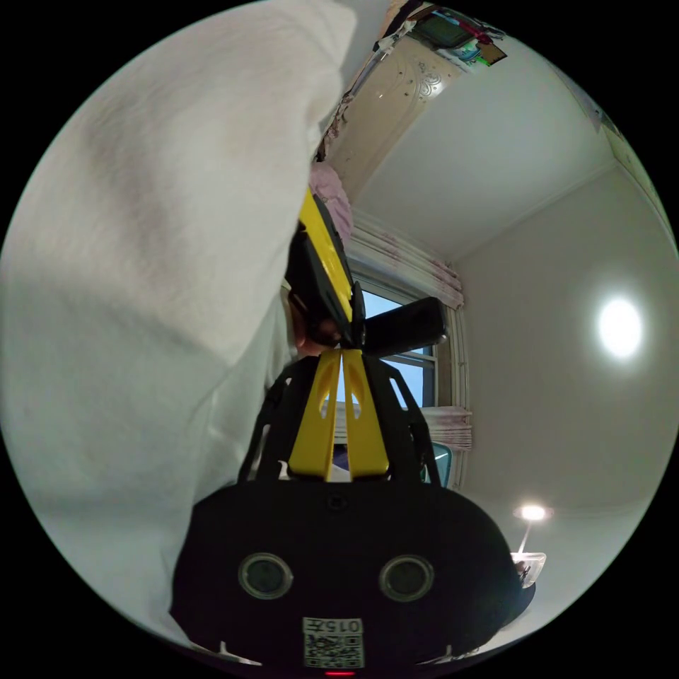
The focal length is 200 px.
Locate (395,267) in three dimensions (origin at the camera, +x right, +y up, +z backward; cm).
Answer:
(79.4, 117.2, -273.1)

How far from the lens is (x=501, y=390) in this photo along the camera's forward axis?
2.286 m

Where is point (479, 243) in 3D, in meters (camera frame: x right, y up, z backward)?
(2.625, 1.967, -2.926)

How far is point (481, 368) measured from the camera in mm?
2724

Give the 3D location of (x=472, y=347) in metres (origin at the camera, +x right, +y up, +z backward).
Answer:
(2.227, -0.006, -2.970)

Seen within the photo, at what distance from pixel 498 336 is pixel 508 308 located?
0.456 meters

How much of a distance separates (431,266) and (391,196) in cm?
137.1

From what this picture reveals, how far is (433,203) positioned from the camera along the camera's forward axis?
97.16 inches

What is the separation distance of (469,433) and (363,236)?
11.379 ft

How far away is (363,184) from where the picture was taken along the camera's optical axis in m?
2.411

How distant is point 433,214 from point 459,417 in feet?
11.027

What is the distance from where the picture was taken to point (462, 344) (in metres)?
3.137

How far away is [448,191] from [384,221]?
3.963ft

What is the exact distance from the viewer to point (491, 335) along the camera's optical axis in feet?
8.629

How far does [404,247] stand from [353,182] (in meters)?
1.339

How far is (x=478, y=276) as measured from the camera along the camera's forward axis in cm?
298.6

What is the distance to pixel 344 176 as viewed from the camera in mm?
2310

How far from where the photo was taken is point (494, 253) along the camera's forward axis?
104.22 inches

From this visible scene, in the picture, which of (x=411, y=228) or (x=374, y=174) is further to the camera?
(x=411, y=228)

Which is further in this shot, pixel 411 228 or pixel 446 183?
pixel 411 228
